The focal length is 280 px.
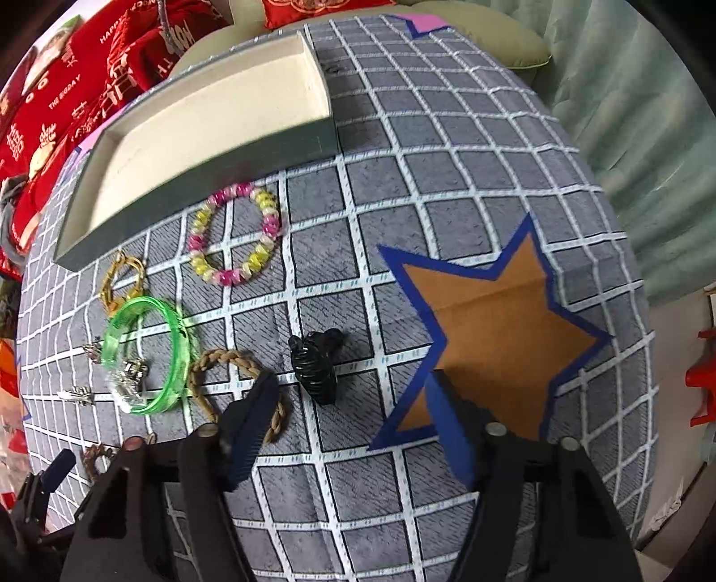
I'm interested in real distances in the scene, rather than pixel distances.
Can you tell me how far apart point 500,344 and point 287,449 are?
0.123 meters

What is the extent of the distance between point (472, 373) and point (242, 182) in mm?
181

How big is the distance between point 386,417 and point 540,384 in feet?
0.287

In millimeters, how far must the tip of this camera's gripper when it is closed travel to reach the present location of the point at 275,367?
40

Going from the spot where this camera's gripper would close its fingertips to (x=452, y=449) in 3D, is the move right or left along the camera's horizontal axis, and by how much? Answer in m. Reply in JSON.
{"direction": "right", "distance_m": 0.032}

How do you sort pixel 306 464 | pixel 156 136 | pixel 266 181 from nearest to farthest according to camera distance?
pixel 306 464 → pixel 266 181 → pixel 156 136

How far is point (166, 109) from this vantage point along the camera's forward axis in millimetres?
216

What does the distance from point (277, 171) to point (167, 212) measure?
0.090 metres

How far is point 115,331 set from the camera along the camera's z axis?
141 mm

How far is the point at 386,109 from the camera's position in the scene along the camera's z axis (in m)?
0.174

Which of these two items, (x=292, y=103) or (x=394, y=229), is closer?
(x=394, y=229)

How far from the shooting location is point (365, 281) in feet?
0.465

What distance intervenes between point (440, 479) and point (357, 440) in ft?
0.158

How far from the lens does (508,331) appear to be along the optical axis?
129 millimetres

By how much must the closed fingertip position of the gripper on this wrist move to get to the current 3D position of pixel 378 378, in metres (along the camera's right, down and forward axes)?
(0.012, -0.001, 0.001)

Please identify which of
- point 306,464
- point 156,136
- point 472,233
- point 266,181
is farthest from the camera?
point 156,136

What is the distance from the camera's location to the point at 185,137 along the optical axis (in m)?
0.189

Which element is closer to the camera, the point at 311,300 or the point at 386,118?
the point at 311,300

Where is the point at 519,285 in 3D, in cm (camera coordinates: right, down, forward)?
(9.5, -1.1, 13.4)

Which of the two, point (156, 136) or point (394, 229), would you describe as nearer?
point (394, 229)

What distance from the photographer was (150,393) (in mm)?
138

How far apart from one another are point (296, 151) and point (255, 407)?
0.148 metres

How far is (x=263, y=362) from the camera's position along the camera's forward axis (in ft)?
0.447

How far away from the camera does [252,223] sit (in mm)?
157

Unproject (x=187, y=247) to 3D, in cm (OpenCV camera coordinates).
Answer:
(-10.9, -3.9, 15.9)

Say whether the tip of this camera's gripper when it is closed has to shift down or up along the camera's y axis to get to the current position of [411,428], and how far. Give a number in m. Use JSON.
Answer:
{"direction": "down", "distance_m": 0.023}

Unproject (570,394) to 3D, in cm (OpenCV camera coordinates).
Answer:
(12.8, 5.1, 11.6)
